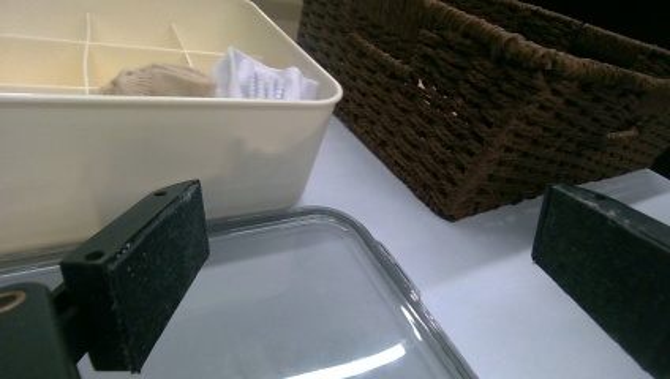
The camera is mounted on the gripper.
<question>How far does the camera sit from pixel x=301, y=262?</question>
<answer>About 7.1 inches from the camera.</answer>
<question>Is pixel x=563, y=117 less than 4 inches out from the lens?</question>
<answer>no</answer>
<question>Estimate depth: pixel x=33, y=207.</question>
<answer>Estimated at 5.3 inches.</answer>
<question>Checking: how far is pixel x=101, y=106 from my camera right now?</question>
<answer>About 4.7 inches from the camera.</answer>
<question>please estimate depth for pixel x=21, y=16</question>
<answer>It's 9.3 inches away.</answer>
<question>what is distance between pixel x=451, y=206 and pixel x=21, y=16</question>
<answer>Approximately 12.7 inches.</answer>
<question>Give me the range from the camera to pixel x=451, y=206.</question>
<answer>Roughly 9.3 inches.</answer>
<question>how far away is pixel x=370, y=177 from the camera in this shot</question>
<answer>Approximately 10.4 inches.</answer>
